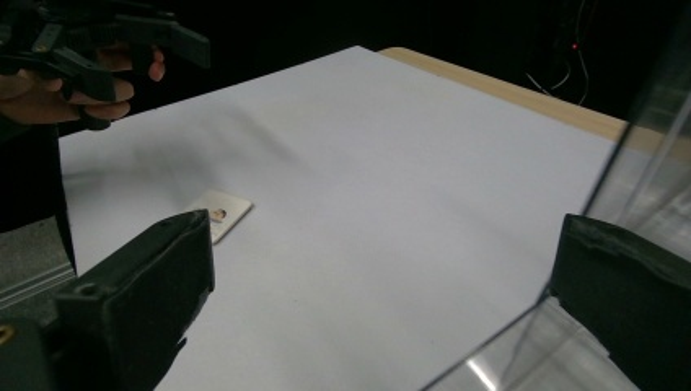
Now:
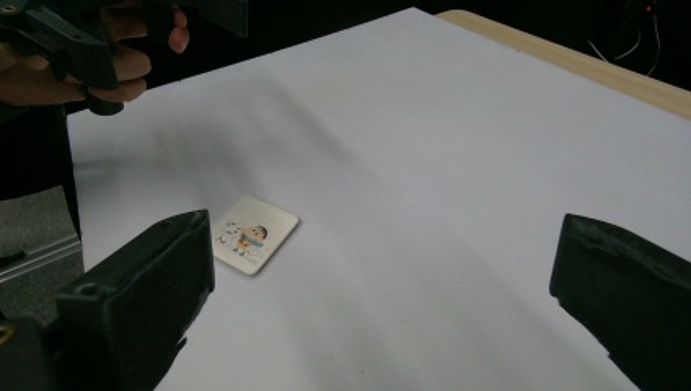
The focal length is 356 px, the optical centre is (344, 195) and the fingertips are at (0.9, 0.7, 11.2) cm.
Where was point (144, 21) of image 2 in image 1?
[129, 58]
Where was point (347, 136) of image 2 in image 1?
[297, 145]
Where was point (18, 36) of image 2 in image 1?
[46, 66]
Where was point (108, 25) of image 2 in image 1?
[101, 61]
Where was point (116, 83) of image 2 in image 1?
[114, 99]
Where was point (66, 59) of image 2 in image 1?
[79, 81]
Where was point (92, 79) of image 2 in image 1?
[98, 94]
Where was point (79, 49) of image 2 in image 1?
[90, 74]
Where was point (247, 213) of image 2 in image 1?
[210, 201]
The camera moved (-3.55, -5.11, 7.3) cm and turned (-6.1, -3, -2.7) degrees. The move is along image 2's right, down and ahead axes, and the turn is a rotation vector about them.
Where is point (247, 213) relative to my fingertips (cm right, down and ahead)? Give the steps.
In image 1: (210, 201)
Lens distortion: small
Corrected for the turn = (210, 201) rotated by (6.1, 3, 2.7) degrees = (231, 157)
Parallax in y = 157 − 213 = -56 px
Pixels from centre = 157 − 195 = -38 px
Depth = (focal length × move down − pixels from centre × move ahead) / parallax = (356 × (-5.11) − (-38) × 7.3) / (-56) = (-1819.16 − (-277.4)) / (-56) = -1541.76 / (-56) = 27.5 cm
Right of the camera = (x − centre x) × depth / focal length = (247 − 344) × 27.5 / 356 = -7.5 cm
Down from the camera = (y − centre y) × depth / focal length = (213 − 195) × 27.5 / 356 = 1.4 cm
Offset = (right, down, depth) − fingertips = (-7.5, 1.4, 27.5) − (0.9, 0.7, 11.2) = (-8.4, 0.7, 16.3) cm
Between the fingers? no
